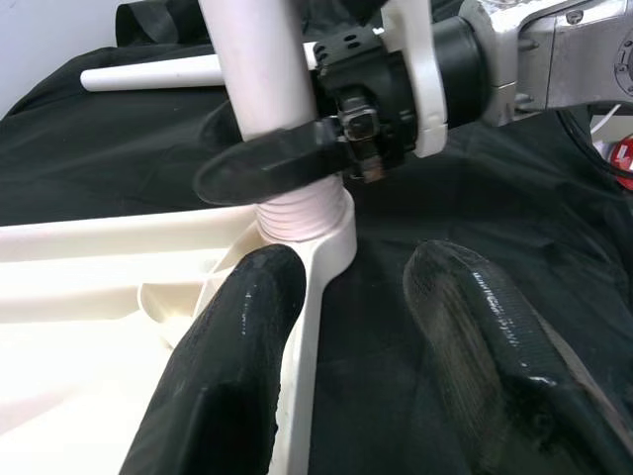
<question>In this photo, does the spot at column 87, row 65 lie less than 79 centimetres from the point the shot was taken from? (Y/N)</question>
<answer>Y</answer>
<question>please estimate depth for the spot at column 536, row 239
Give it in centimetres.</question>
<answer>23.6 centimetres</answer>
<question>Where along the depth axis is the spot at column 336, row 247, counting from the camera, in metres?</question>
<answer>0.218 metres</answer>
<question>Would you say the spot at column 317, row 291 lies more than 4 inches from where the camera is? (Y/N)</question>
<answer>Y</answer>
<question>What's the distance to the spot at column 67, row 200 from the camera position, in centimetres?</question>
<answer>33.6 centimetres</answer>
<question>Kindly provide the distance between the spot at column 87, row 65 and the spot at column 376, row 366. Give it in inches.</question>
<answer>21.1 inches</answer>
